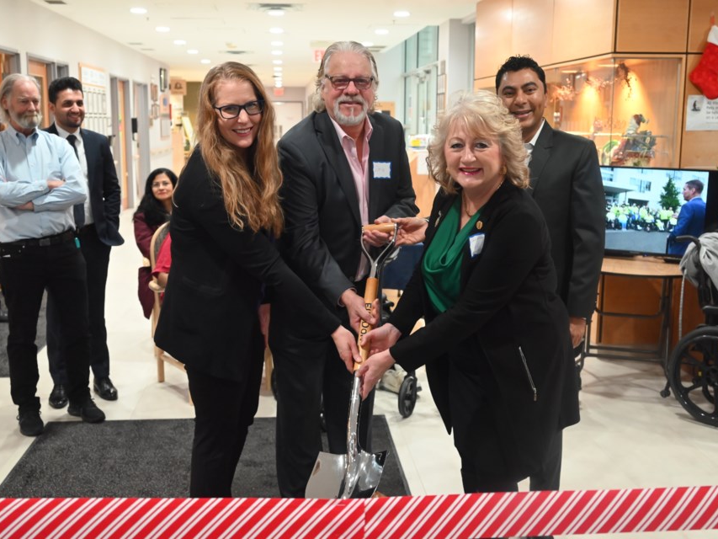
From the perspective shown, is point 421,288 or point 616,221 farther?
point 616,221

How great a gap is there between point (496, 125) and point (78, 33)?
10.2 metres

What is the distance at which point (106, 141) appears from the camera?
13.2 ft

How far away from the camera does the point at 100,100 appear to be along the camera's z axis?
11.8 meters

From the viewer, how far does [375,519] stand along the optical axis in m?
1.34

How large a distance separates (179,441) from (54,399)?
87 centimetres

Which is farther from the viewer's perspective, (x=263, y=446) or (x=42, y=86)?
(x=42, y=86)

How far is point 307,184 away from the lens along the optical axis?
2.35m

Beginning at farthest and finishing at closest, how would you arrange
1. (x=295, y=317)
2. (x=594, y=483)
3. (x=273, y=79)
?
1. (x=273, y=79)
2. (x=594, y=483)
3. (x=295, y=317)

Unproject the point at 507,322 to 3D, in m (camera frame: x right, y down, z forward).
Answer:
(0.36, 0.13, 1.85)

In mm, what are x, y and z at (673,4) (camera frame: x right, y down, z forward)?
(2022, -1701, 4959)

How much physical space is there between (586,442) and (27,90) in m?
3.03

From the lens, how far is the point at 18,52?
7968 millimetres

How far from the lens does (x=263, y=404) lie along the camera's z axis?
410cm

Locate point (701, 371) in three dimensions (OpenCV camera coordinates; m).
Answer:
(1.81, 0.54, 4.08)

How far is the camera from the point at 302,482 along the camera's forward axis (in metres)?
2.50

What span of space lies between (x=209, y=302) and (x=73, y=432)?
75.3 inches

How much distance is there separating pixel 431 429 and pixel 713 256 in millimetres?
1679

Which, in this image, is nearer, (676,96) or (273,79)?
(676,96)

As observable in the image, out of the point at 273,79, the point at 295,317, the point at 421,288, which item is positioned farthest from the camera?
the point at 273,79

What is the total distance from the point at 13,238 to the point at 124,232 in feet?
25.5

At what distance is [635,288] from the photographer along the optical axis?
5136 millimetres

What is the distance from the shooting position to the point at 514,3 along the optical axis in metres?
7.08
